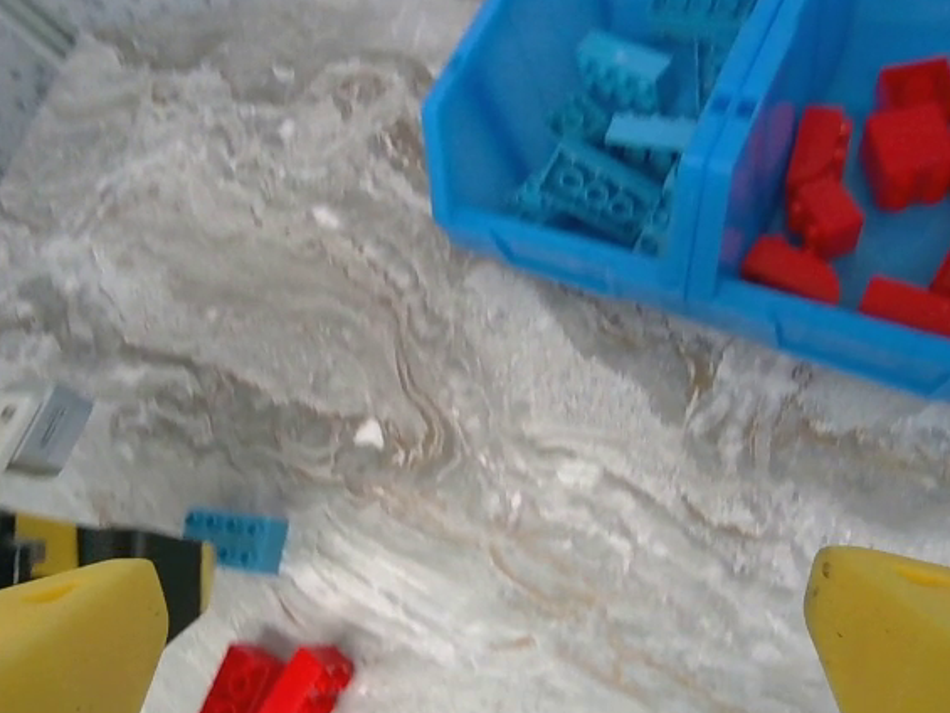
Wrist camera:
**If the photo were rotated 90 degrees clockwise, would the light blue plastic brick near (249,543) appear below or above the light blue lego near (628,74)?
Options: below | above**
above

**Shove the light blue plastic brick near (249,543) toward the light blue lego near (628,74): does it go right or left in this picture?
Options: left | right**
right

